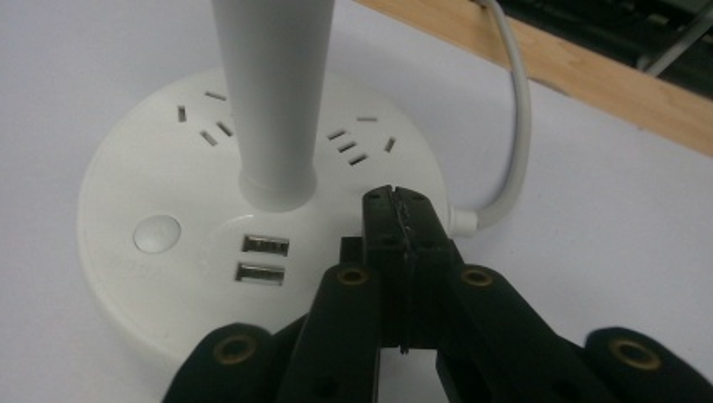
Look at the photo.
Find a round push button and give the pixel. (x=157, y=232)
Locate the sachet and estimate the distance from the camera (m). Not in view
